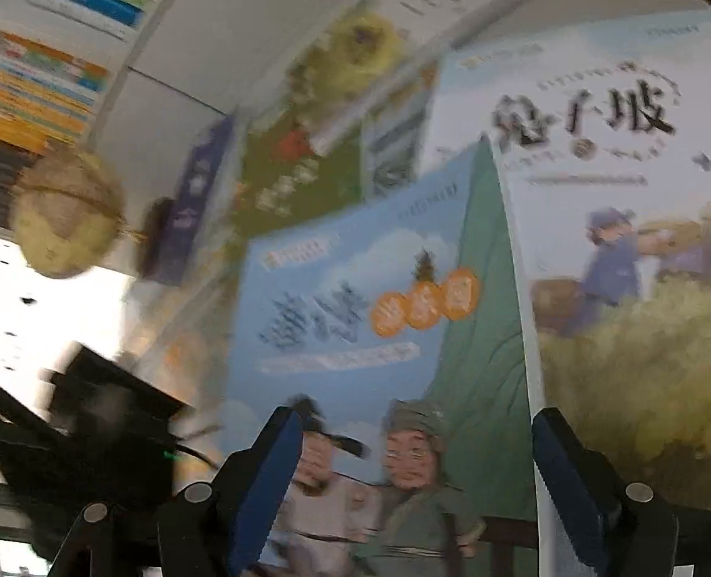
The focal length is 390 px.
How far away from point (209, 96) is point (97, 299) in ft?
2.305

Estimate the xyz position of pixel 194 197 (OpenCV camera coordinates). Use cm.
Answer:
(-20.5, -11.5, 44.7)

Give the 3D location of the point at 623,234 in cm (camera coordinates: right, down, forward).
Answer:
(9.3, -2.1, 11.1)

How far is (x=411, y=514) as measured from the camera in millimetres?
136

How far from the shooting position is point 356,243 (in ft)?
0.668

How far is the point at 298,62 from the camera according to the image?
339mm

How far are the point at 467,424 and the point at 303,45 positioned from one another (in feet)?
1.377

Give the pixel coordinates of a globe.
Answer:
(65, 222)

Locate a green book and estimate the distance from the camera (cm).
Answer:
[308, 152], 27.6 cm

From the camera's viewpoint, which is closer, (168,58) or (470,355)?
(470,355)

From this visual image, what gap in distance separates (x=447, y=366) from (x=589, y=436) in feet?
0.203

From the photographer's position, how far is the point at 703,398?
3.12 inches

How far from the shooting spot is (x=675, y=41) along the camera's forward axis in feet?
0.325

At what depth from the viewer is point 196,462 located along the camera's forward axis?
1.016 feet

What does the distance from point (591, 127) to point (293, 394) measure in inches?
7.63

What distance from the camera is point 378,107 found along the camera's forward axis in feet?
0.769

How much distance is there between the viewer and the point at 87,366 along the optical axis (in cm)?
19.0

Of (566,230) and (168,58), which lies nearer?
(566,230)

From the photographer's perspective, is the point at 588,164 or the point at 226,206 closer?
the point at 588,164
